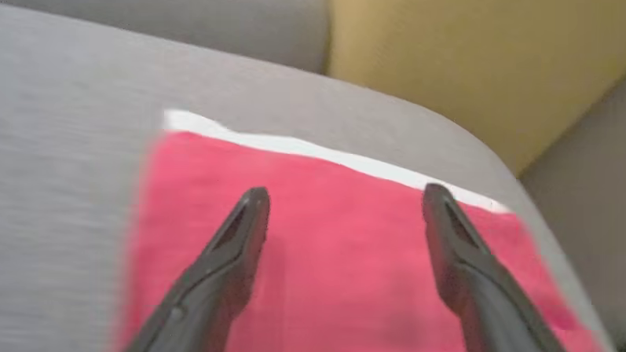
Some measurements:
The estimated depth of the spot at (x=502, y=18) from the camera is 0.339 meters.
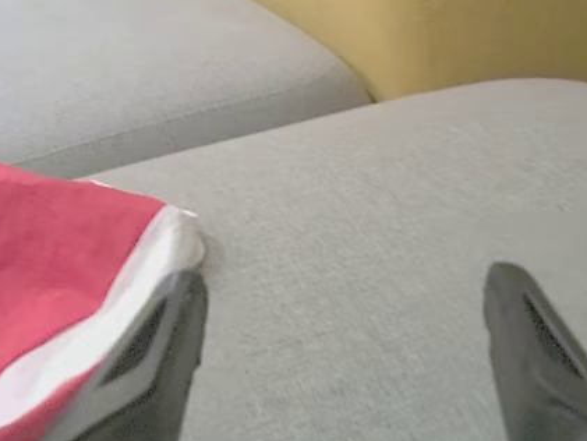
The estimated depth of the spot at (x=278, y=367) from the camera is 0.270 meters.
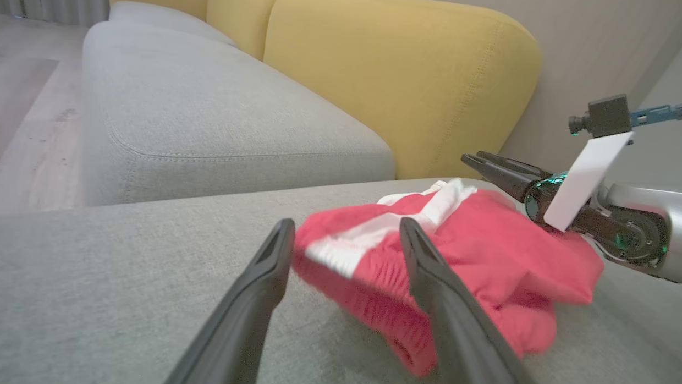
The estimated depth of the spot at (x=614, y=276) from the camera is 0.314 meters.
